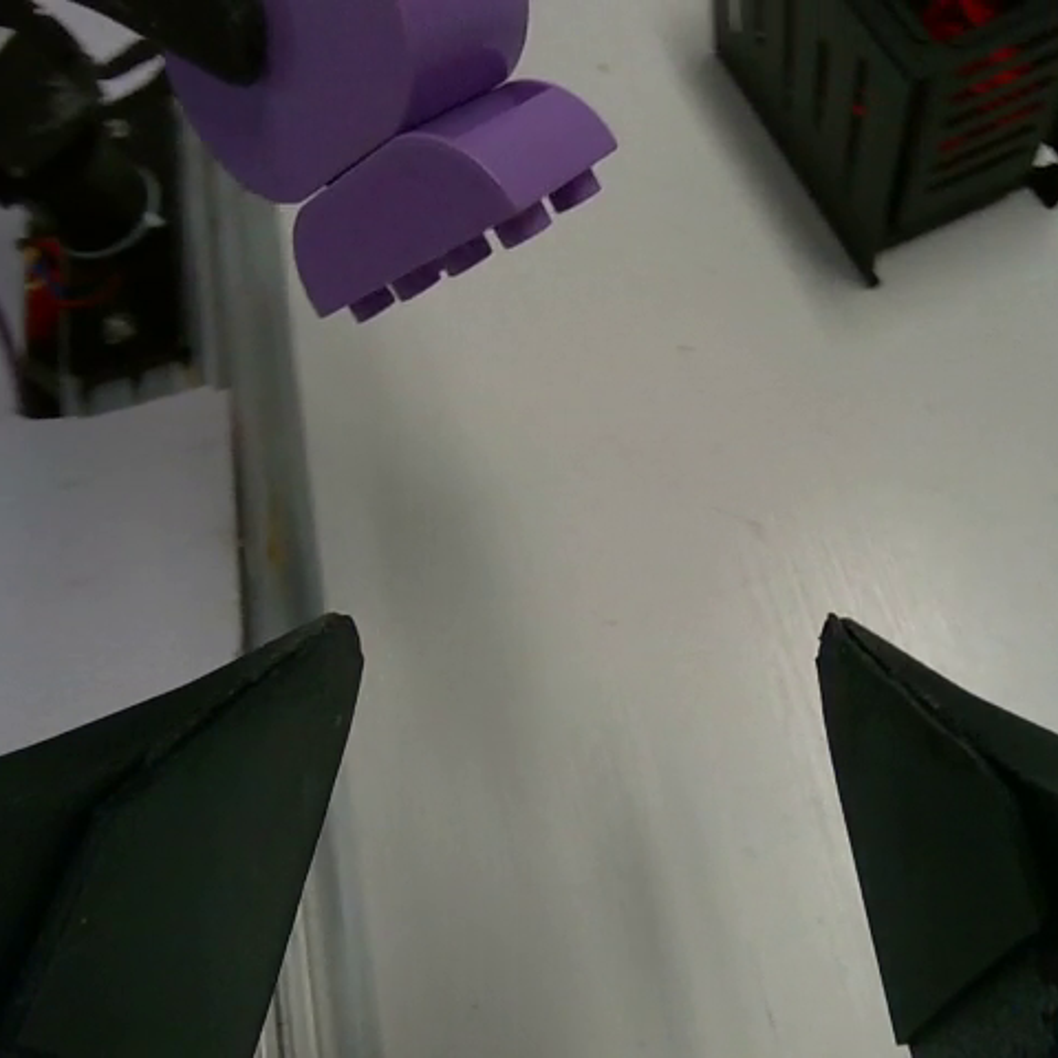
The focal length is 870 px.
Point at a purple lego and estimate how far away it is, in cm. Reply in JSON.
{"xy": [386, 115], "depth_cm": 13.5}
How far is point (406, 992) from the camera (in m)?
0.356
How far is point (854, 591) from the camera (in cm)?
38.5
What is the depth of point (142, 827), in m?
0.083
